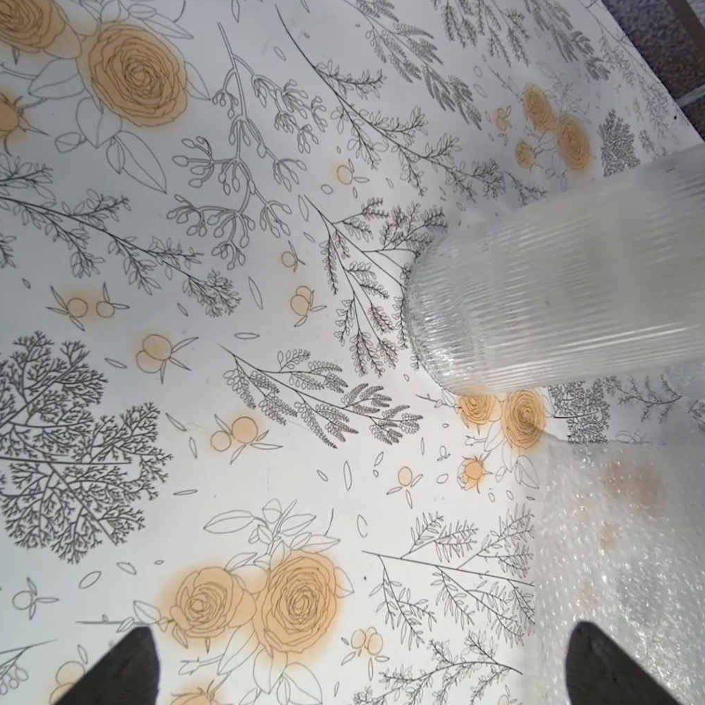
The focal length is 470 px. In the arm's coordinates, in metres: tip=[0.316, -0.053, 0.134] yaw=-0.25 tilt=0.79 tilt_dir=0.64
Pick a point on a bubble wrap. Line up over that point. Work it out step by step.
Bubble wrap: at (696, 548)
Spot straight below the gripper: (203, 542)
Gap right in the picture ≈ 0.405 m
Gap up in the picture ≈ -0.048 m
Picture right, in the arm's axes = (cos(yaw), sin(yaw)) = (cos(-0.25), sin(-0.25)) = (0.969, -0.247)
Picture up, in the arm's axes = (-sin(yaw), cos(yaw)) = (0.247, 0.969)
Move = gap right * picture right + gap up * picture up = 0.405 * (0.969, -0.247) + (-0.048) * (0.247, 0.969) = (0.381, -0.147) m
Goal = tip + move = (0.316, -0.053) + (0.381, -0.147) = (0.697, -0.200) m
Distance to move = sqrt(0.381^2 + (-0.147)^2) = 0.408 m
Lined up before moving (within 0.02 m)? 0.408 >= 0.02, so no
